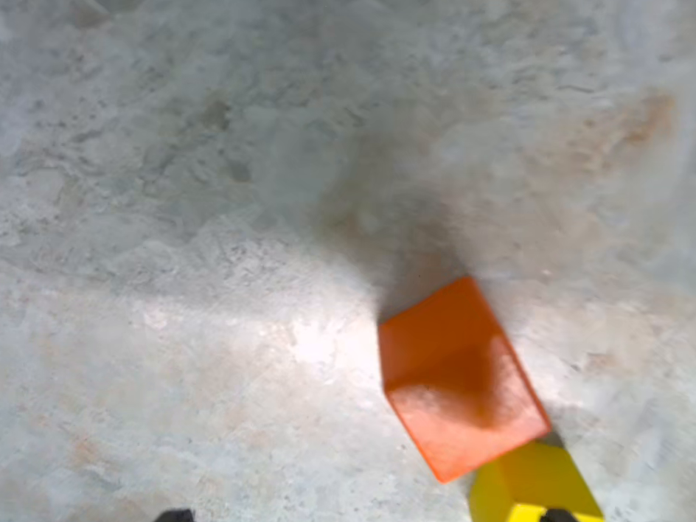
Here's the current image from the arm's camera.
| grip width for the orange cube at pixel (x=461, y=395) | 0.03 m |
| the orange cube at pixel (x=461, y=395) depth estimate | 0.11 m |
